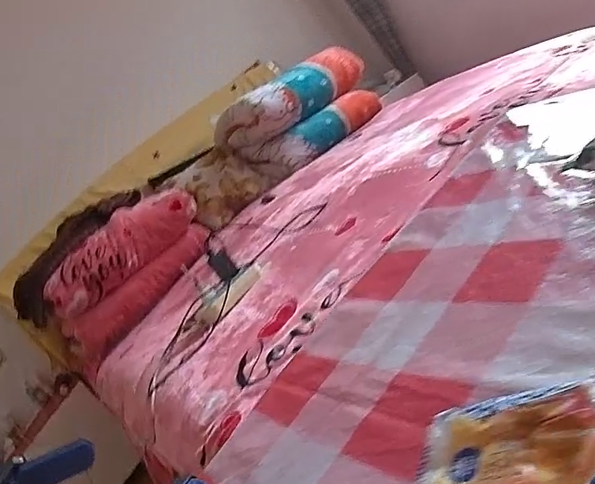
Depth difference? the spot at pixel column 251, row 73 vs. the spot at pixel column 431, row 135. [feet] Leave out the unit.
5.2
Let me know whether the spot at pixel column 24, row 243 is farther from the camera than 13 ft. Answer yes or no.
no
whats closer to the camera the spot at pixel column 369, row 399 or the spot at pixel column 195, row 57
spot at pixel column 369, row 399
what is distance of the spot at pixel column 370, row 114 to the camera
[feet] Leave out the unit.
7.3
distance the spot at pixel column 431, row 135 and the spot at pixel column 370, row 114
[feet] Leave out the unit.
3.8
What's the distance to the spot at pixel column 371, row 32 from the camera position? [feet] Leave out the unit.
9.8
